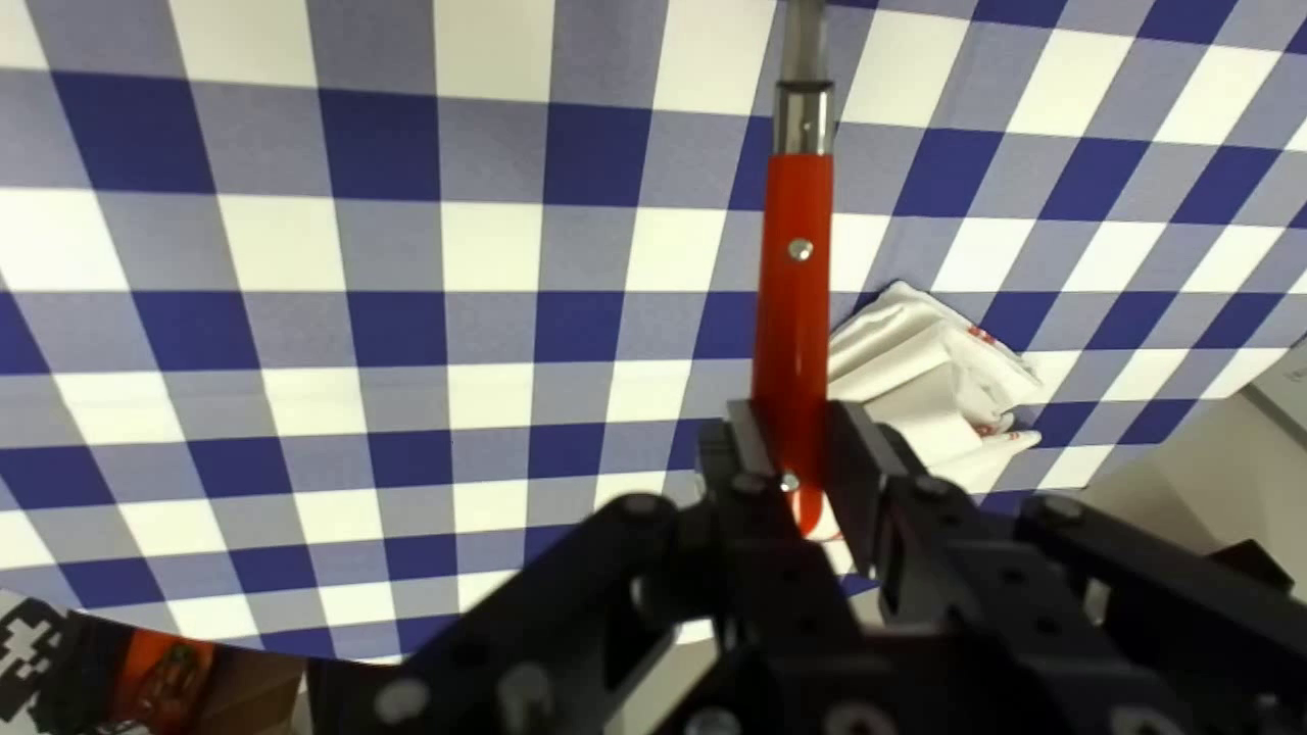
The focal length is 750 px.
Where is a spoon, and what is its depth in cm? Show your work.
Pixel: (793, 306)
Edge pixels: (760, 264), (830, 267)
Apparent span = sqrt((830 - 760)^2 + (267 - 264)^2) = 70 px
Actual span ≈ 1.5 cm
Distance from the camera = focal length * actual span / apparent span = 750 * 1.5 / 70 = 16.1 cm
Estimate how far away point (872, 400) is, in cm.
39.3
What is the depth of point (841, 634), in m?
0.087
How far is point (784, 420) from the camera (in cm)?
16.2
